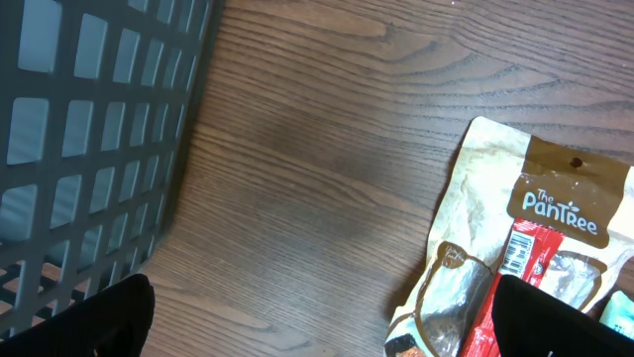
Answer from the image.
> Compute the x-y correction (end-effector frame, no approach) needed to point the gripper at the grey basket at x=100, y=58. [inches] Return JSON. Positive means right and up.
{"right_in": -3.7, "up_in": 2.3}
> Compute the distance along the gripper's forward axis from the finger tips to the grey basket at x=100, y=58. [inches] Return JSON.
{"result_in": 3.0}
